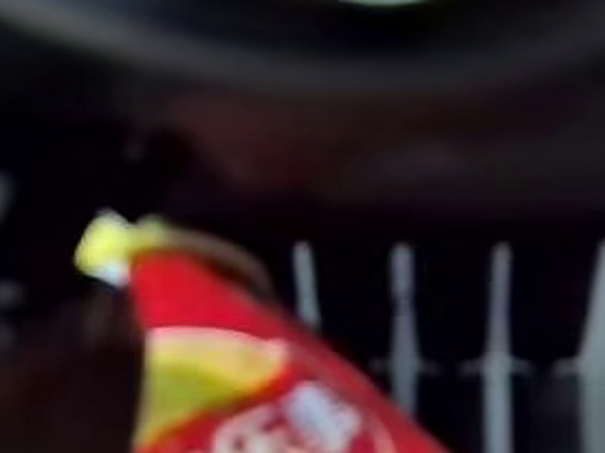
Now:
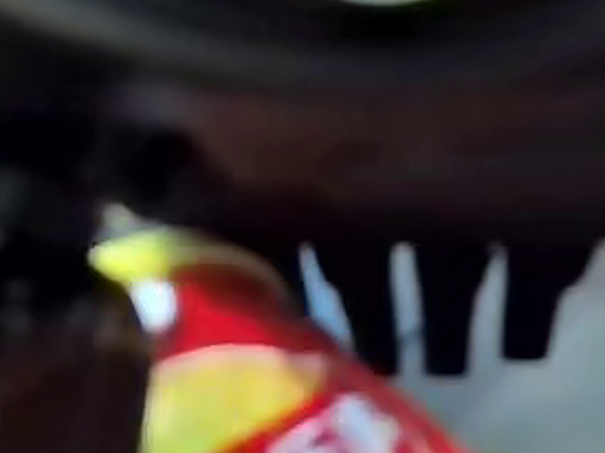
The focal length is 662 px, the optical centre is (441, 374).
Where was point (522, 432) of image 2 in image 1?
hidden
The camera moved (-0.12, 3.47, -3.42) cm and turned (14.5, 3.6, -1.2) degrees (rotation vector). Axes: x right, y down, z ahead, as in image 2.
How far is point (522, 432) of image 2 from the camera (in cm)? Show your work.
Match in image 1: hidden, so can't triangulate
Depth by eye: about 26.0 cm
